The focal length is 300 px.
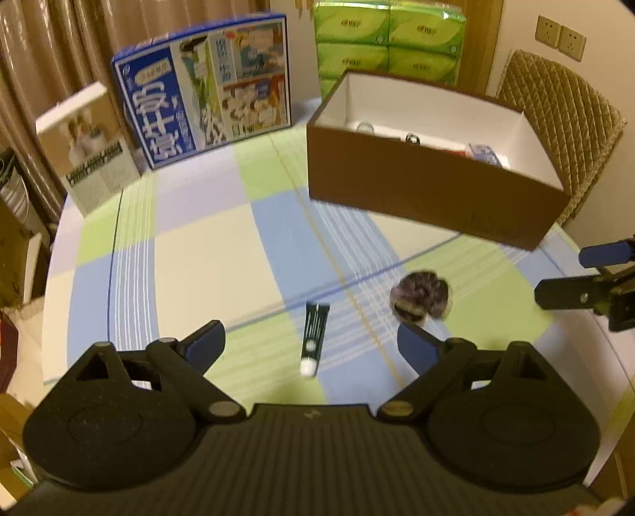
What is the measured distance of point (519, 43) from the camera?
593 millimetres

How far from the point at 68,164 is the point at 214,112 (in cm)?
27.0

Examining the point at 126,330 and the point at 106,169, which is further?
the point at 106,169

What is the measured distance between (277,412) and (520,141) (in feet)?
1.91

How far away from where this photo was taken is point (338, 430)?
53mm

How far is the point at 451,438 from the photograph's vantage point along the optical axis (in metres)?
0.05

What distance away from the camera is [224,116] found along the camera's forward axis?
470 mm

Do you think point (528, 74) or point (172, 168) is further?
point (528, 74)

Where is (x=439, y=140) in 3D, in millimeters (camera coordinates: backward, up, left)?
(-516, 221, -251)

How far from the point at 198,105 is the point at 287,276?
33.5 cm

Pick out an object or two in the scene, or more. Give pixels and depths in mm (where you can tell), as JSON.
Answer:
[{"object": "dark fuzzy scrunchie", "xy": [421, 295], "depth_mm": 285}, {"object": "quilted chair", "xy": [555, 115]}, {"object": "small white box", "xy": [85, 147], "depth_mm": 351}, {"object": "dark green tube", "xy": [314, 337], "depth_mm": 288}, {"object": "brown box", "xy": [420, 199], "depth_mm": 354}, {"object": "blue milk carton box", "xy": [206, 95], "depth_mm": 425}]

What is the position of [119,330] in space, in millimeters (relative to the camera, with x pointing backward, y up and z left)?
(-296, -95, 234)

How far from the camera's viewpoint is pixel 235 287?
335 millimetres

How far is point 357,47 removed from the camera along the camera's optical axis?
17.47 inches

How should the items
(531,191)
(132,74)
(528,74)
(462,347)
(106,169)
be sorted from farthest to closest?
(528,74) > (106,169) > (132,74) > (531,191) > (462,347)

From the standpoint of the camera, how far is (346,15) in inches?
15.40

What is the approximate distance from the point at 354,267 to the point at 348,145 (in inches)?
5.67

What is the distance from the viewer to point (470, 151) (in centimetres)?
45.2
